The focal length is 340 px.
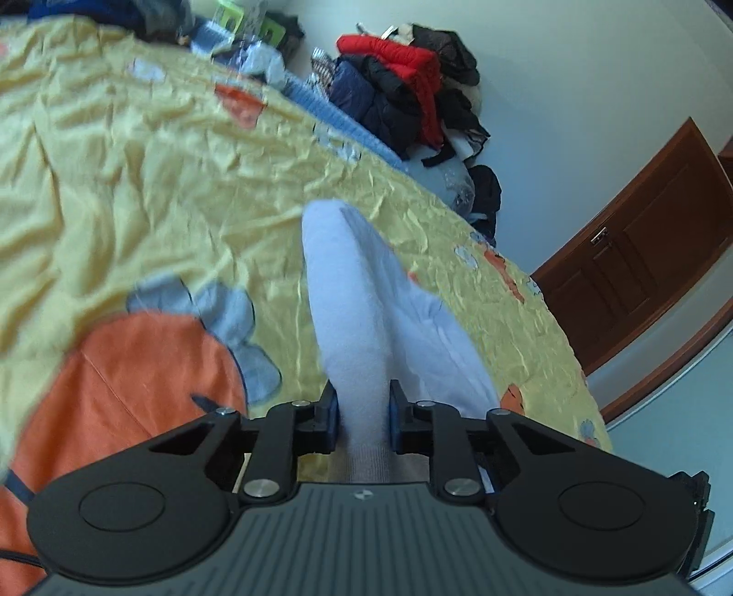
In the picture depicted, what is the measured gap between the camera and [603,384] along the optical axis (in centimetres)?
194.2

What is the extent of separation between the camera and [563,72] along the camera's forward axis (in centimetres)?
146.6

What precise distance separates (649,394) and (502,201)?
141.1 cm

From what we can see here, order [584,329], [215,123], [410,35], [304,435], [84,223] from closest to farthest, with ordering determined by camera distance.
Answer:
1. [304,435]
2. [84,223]
3. [215,123]
4. [410,35]
5. [584,329]

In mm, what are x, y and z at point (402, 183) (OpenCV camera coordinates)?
(74, -229, 616)

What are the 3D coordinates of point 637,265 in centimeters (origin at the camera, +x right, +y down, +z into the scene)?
(178.6, -25.4, 169.6)

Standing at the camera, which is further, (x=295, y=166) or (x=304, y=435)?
(x=295, y=166)

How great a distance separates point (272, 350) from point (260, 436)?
0.115 m

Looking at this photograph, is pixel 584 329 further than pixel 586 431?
Yes

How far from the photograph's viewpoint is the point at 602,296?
1878 millimetres

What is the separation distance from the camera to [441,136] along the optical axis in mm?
1527

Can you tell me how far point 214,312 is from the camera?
181 millimetres

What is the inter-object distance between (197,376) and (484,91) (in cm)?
220.1

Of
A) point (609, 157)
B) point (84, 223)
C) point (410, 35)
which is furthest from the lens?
point (609, 157)

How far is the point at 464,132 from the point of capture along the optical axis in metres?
1.522

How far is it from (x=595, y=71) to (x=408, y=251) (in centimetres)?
215.7

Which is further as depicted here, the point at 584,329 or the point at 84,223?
the point at 584,329

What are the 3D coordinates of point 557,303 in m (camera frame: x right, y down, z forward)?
(1.289, -0.009, 2.016)

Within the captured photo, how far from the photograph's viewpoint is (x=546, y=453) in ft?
0.237

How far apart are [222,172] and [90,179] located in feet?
0.403

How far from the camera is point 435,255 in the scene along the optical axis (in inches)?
19.01

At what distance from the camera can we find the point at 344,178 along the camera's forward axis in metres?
0.451

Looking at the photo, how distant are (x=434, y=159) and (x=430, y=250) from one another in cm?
129.5
